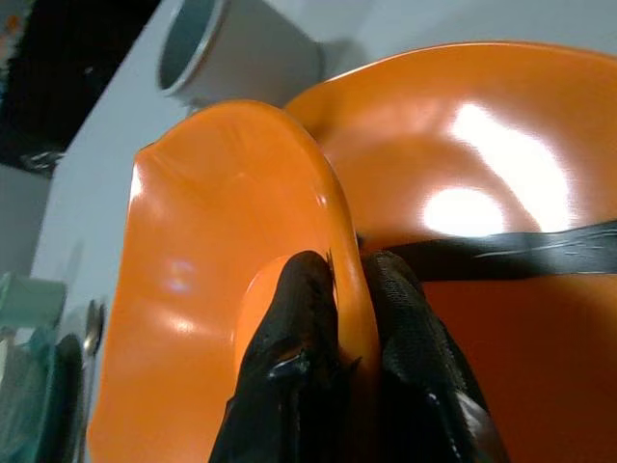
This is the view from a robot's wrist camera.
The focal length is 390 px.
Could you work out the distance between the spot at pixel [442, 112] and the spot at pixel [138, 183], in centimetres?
Around 14.3 centimetres
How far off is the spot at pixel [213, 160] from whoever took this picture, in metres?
Around 0.156 metres
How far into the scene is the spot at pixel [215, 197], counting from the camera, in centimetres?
Around 17.4 centimetres
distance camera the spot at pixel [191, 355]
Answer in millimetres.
Around 197 millimetres
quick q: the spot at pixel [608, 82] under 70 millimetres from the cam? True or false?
False
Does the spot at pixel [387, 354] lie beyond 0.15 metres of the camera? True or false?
False
